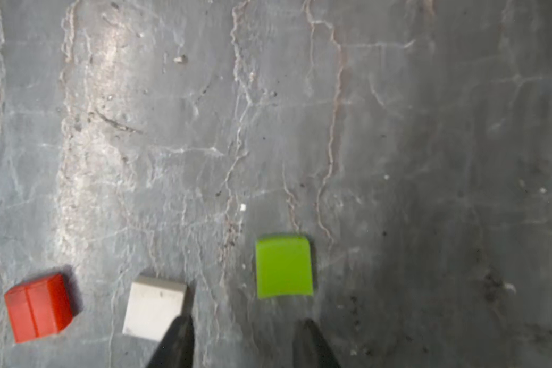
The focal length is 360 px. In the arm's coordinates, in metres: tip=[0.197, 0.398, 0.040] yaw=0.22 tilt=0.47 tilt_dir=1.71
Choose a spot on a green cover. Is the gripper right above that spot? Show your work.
Green cover: at (284, 266)
Going straight down, the gripper lands at: (249, 288)
Offset right in the picture: about 0.011 m
Offset up in the picture: about 0.010 m
Picture right, in the arm's axes = (cos(yaw), sin(yaw)) = (cos(0.22), sin(0.22)) = (0.976, 0.218)
Picture up, in the arm's axes = (-sin(yaw), cos(yaw)) = (-0.218, 0.976)
Move = offset right * picture right + offset up * picture up = 0.011 * (0.976, 0.218) + 0.010 * (-0.218, 0.976) = (0.009, 0.012) m
Target = tip + move = (0.197, 0.398) + (0.009, 0.012) = (0.206, 0.410) m
Distance to move = sqrt(0.009^2 + 0.012^2) = 0.015 m
Lined up (within 0.02 m)? 0.015 < 0.02, so yes
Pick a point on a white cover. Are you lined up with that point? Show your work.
White cover: at (155, 305)
Going straight down, the gripper lands at: (249, 288)
Offset right in the picture: about -0.031 m
Offset up in the picture: about -0.002 m
Picture right, in the arm's axes = (cos(yaw), sin(yaw)) = (cos(0.22), sin(0.22)) = (0.976, 0.218)
Picture up, in the arm's axes = (-sin(yaw), cos(yaw)) = (-0.218, 0.976)
Move = offset right * picture right + offset up * picture up = -0.031 * (0.976, 0.218) + (-0.002) * (-0.218, 0.976) = (-0.030, -0.009) m
Target = tip + move = (0.197, 0.398) + (-0.030, -0.009) = (0.167, 0.389) m
Distance to move = sqrt((-0.030)^2 + (-0.009)^2) = 0.031 m
Lined up (within 0.02 m)? 0.031 >= 0.02, so no
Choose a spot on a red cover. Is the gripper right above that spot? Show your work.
Red cover: at (38, 307)
Going straight down, the gripper lands at: (249, 288)
Offset right in the picture: about -0.069 m
Offset up in the picture: about -0.003 m
Picture right, in the arm's axes = (cos(yaw), sin(yaw)) = (cos(0.22), sin(0.22)) = (0.976, 0.218)
Picture up, in the arm's axes = (-sin(yaw), cos(yaw)) = (-0.218, 0.976)
Move = offset right * picture right + offset up * picture up = -0.069 * (0.976, 0.218) + (-0.003) * (-0.218, 0.976) = (-0.067, -0.018) m
Target = tip + move = (0.197, 0.398) + (-0.067, -0.018) = (0.130, 0.380) m
Distance to move = sqrt((-0.067)^2 + (-0.018)^2) = 0.069 m
Lined up (within 0.02 m)? 0.069 >= 0.02, so no
